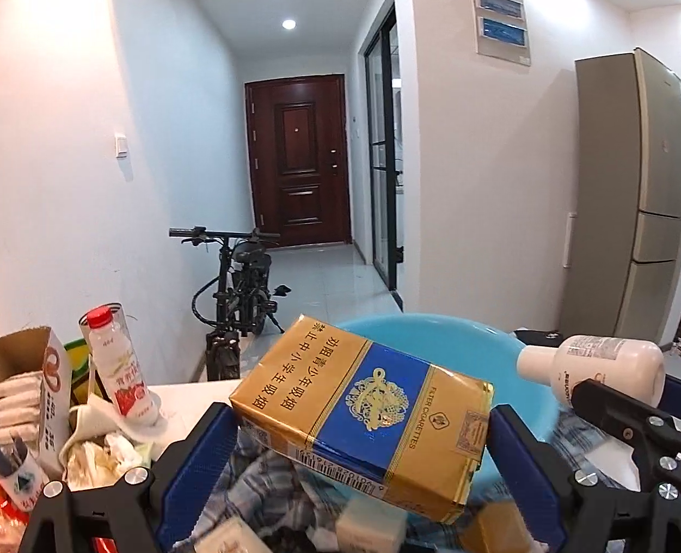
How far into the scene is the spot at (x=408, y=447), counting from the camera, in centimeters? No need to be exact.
About 9 cm.
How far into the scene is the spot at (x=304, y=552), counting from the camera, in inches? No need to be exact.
About 8 in.
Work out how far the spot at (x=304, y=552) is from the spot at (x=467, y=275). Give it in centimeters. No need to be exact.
About 161 cm.
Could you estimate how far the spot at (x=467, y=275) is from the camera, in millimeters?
About 1641 mm.
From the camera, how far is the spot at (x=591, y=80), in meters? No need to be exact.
About 1.14 m.
